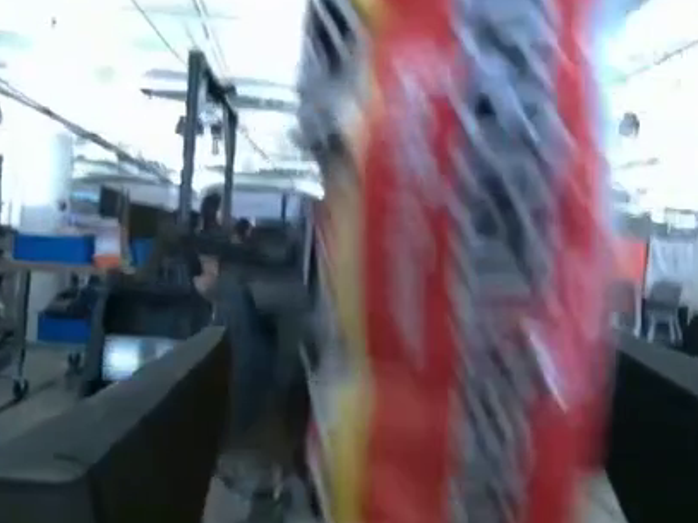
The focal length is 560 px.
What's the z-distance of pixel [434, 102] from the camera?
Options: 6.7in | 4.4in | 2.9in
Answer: 2.9in
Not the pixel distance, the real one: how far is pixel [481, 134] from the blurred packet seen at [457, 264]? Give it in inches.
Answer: 0.7in
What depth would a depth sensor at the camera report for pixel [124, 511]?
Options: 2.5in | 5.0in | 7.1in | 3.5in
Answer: 2.5in
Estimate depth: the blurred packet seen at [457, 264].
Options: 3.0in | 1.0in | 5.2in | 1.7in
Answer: 3.0in
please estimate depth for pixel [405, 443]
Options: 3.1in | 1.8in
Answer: 3.1in
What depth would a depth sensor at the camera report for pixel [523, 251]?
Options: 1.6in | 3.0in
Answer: 3.0in
